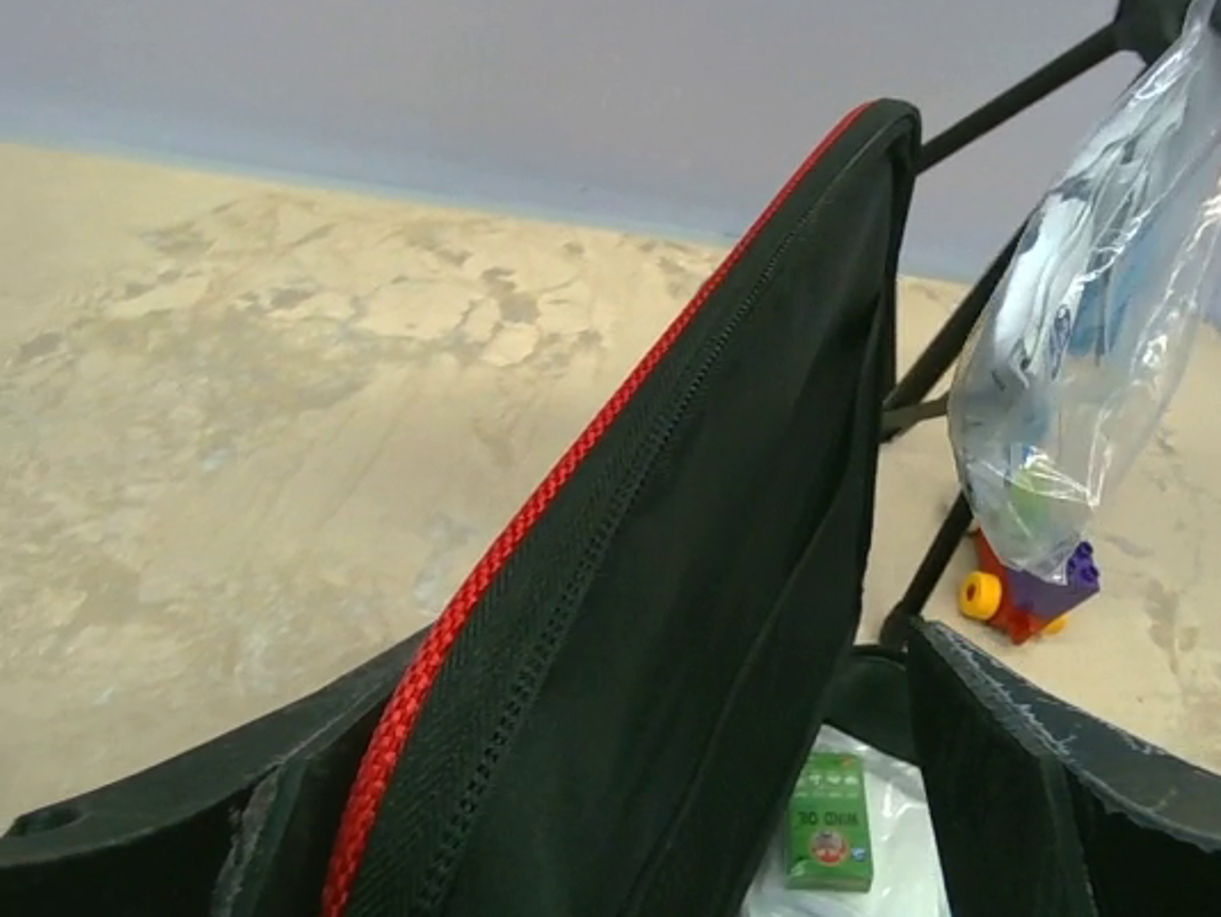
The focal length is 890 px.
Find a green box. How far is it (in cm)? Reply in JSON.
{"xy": [828, 838], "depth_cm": 36.6}
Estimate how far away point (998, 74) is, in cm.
62.7
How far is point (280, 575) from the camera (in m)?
0.393
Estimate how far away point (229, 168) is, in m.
0.521
